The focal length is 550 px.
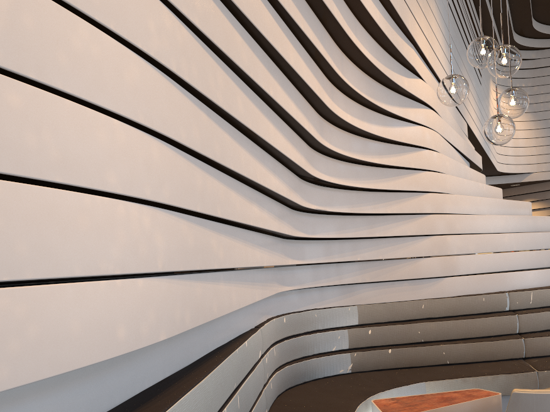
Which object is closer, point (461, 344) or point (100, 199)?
point (100, 199)

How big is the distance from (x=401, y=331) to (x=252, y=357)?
202 cm

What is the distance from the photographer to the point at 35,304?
966mm

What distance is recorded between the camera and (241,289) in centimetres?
244

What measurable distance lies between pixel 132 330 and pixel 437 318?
3879 mm

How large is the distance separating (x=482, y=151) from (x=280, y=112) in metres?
7.16

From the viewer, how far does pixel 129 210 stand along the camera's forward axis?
4.26ft

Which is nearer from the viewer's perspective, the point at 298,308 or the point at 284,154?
the point at 284,154

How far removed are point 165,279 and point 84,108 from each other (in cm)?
52

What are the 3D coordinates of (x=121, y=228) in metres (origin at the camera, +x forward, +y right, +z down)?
(1.25, -0.35, 0.05)

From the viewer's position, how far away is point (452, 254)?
476 centimetres

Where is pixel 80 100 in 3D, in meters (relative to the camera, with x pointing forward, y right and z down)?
(1.18, -0.40, -0.22)

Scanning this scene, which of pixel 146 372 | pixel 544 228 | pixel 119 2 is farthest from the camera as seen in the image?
pixel 544 228

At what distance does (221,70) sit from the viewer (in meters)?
1.94

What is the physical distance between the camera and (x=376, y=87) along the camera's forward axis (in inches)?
158

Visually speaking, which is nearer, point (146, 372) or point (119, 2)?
point (119, 2)

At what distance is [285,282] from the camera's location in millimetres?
3790

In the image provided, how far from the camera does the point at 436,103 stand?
499 cm

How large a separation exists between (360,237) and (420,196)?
0.70 metres

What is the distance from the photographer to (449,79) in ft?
10.0

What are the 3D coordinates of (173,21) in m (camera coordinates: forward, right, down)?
(1.59, -0.28, -0.50)

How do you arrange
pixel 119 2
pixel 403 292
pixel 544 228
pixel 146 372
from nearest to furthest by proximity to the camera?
pixel 119 2 < pixel 146 372 < pixel 403 292 < pixel 544 228

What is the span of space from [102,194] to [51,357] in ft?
1.35
